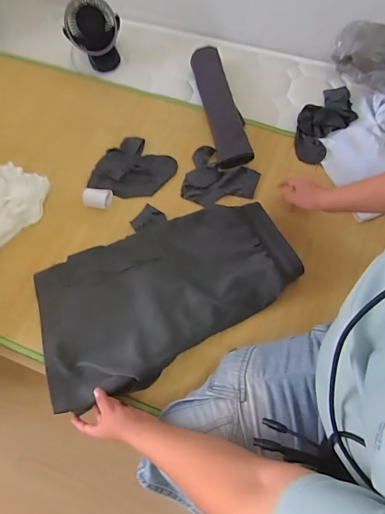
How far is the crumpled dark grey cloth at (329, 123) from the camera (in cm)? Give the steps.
Endpoints: (349, 90), (296, 155)
True span ~ 21.5 cm
Span in pixels = sqrt((349 - 296)**2 + (155 - 90)**2) = 84 px
Focal length ~ 340 px
Depth = focal length * true span / span in pixels = 340 * 21.5 / 84 = 87.0 cm
